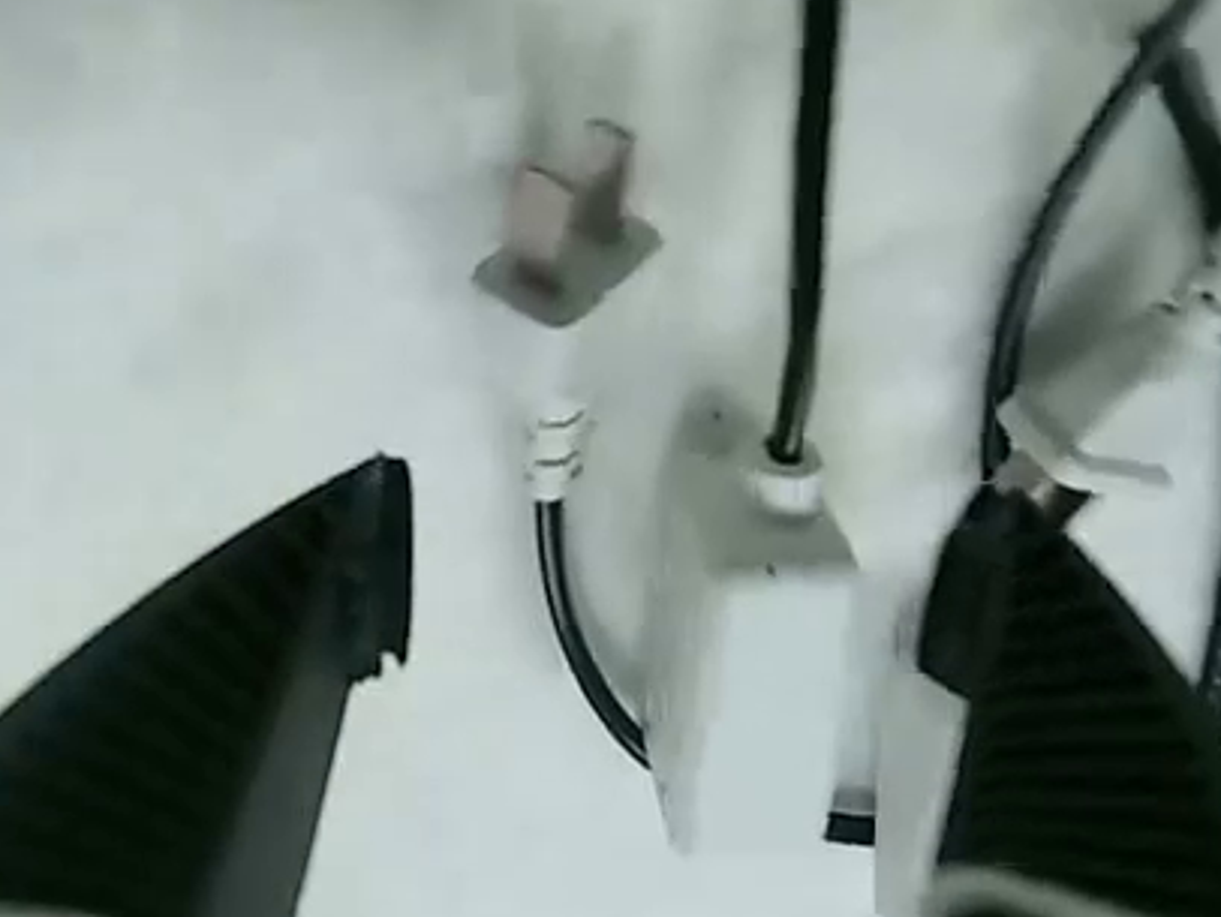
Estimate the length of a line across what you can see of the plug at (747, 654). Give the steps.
Real size: about 5.3 cm
Edge pixels: (726, 850), (769, 462)
Size in the image = sqrt((769 - 726)^2 + (850 - 462)^2) = 390 px
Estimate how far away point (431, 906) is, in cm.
21.5
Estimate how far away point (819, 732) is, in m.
0.177
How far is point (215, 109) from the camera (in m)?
0.161
